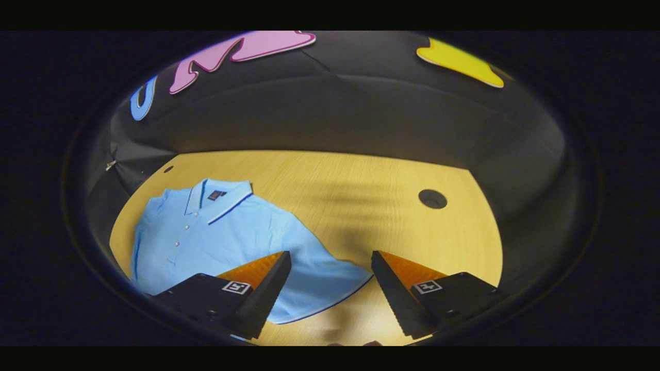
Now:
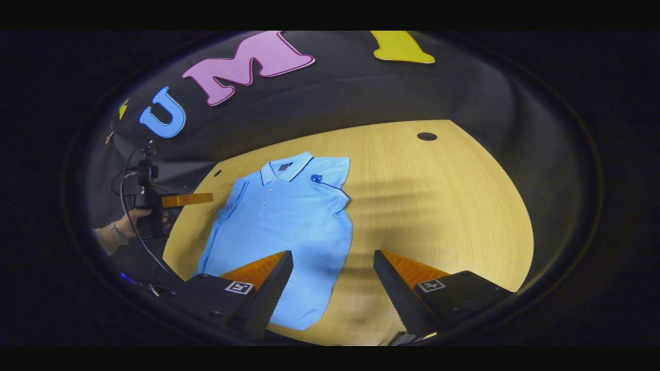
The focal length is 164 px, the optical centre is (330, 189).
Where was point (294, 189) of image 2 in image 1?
[213, 240]
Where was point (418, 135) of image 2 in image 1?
[422, 193]
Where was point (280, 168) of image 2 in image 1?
[211, 195]
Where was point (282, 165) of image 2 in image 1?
[215, 192]
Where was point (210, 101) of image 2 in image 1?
[172, 88]
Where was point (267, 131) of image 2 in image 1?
[225, 133]
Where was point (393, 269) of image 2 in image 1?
on the gripper
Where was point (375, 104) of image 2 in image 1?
[374, 129]
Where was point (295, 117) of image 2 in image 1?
[258, 123]
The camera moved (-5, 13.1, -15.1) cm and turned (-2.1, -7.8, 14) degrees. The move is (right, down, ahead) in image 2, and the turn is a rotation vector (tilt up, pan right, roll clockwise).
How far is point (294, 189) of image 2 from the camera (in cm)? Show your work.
Same point in image 1: (213, 240)
Lens distortion: too large to triangulate
Depth ≈ 39.2 cm
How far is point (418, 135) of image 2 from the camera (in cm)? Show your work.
Same point in image 1: (422, 193)
Lens distortion: too large to triangulate
Depth ≈ 41.5 cm
